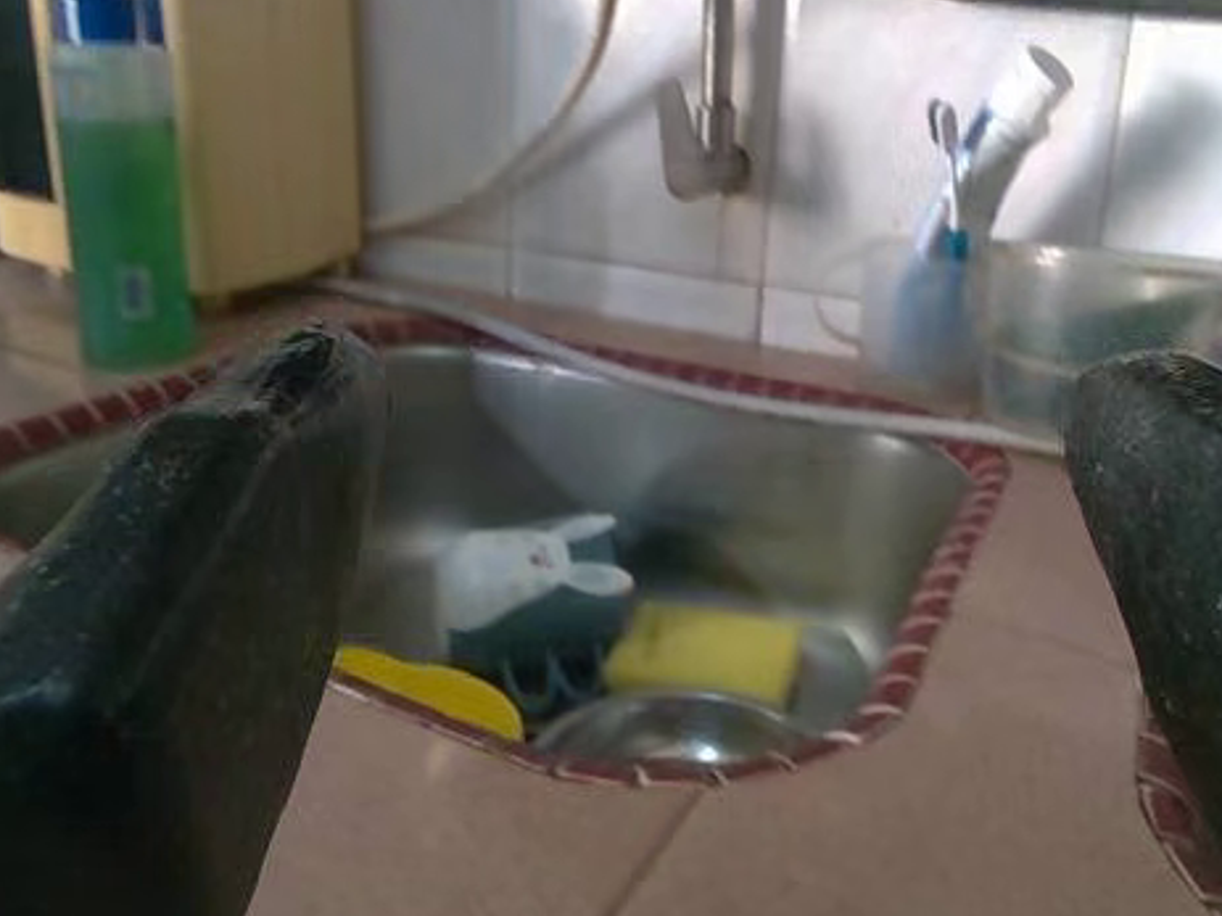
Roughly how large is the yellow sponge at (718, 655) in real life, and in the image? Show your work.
True span ≈ 9.8 cm
Edge pixels: (618, 644), (796, 664)
Span in pixels = √((796 − 618)² + (664 − 644)²) = 179 px
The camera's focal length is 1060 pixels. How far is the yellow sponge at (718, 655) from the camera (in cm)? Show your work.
Depth = focal length × true span ÷ span in pixels = 1060 × 9.8 ÷ 179 = 58.0 cm
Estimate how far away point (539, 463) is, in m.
0.672
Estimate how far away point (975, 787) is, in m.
0.282
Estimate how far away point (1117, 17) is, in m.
0.554
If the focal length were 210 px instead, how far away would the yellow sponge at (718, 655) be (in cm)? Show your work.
Depth = focal length × true span ÷ span in pixels = 210 × 9.8 ÷ 179 = 11.5 cm
